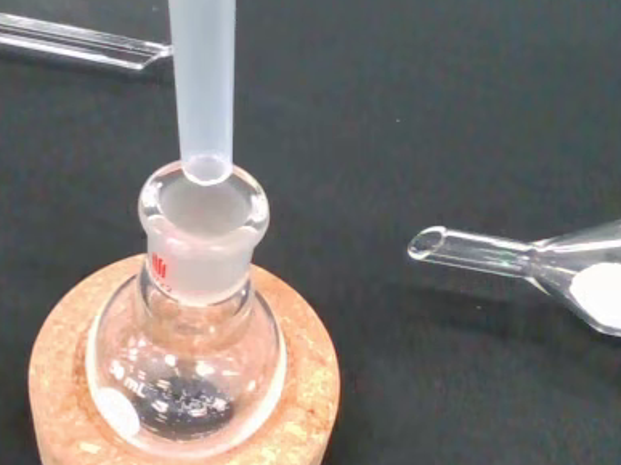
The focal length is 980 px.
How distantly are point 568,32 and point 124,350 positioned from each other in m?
0.26

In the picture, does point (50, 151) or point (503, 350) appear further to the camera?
point (50, 151)

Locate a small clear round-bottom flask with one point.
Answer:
(183, 353)

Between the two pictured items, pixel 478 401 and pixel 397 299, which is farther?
pixel 397 299

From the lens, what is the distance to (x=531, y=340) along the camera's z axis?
1.003 feet

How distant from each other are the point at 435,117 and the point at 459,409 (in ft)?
0.41

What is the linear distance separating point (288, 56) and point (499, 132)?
84mm

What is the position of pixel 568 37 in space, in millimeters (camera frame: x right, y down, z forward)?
(102, -77, 409)

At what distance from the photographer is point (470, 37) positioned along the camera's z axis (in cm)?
40.1

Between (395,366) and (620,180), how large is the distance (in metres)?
0.12

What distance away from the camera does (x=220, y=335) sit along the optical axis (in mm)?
221

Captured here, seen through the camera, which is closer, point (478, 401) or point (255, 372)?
point (255, 372)

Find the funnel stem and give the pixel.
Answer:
(204, 52)

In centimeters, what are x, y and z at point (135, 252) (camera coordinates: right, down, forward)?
(-5.5, 0.6, 30.5)

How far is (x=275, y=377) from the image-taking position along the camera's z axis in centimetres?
23.9

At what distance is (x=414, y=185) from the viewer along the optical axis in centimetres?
34.3

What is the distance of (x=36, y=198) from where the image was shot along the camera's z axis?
0.31m

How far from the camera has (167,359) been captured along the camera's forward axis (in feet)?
0.73

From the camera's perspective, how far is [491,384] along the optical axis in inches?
11.52
